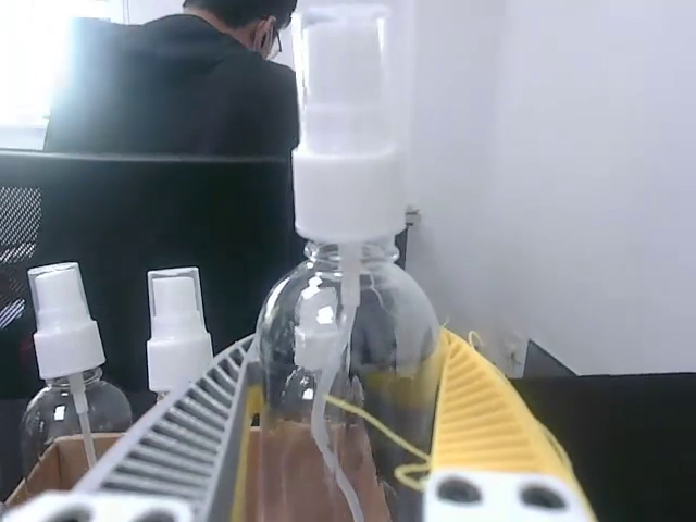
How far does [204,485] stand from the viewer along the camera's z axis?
80 mm

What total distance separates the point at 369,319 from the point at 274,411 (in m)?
0.031

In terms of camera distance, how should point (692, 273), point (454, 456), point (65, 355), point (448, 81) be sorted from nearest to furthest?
point (454, 456)
point (65, 355)
point (692, 273)
point (448, 81)

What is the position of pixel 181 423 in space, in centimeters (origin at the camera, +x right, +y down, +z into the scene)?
(-2.9, 3.2, 9.3)

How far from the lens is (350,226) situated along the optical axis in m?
0.103

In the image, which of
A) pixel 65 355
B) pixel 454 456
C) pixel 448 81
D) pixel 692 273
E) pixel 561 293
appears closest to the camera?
pixel 454 456

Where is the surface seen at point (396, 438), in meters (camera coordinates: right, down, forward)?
(0.014, 0.041, 0.110)

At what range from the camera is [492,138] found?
1455 mm

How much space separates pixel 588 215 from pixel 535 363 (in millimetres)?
413

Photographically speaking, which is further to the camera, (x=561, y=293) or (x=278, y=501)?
(x=561, y=293)

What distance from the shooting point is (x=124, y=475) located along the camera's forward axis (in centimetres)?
8.1

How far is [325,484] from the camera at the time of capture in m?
0.112

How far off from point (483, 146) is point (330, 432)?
150.0cm

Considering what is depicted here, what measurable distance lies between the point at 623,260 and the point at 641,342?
0.518ft

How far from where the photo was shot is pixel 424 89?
1.677 metres

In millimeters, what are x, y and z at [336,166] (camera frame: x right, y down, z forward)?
(0, -17, 99)

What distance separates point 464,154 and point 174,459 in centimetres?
159.1

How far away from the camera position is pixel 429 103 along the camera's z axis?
65.85 inches

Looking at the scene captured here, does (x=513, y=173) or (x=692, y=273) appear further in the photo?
(x=513, y=173)

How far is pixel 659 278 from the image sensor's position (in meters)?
0.884

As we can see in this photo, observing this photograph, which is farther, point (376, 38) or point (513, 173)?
point (513, 173)

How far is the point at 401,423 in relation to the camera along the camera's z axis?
0.360ft

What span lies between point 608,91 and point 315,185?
1107 mm
